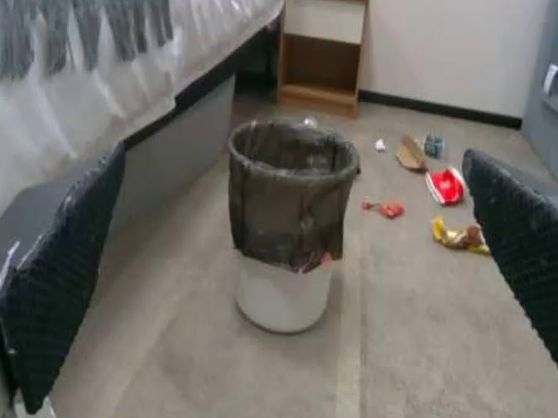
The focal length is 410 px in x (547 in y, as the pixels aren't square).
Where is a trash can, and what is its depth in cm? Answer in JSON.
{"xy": [294, 182], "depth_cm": 66.5}
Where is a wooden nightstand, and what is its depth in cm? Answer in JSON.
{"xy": [324, 21], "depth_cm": 181.5}
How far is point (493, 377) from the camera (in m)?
0.726
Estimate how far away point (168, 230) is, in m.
1.021
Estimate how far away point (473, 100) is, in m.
2.026
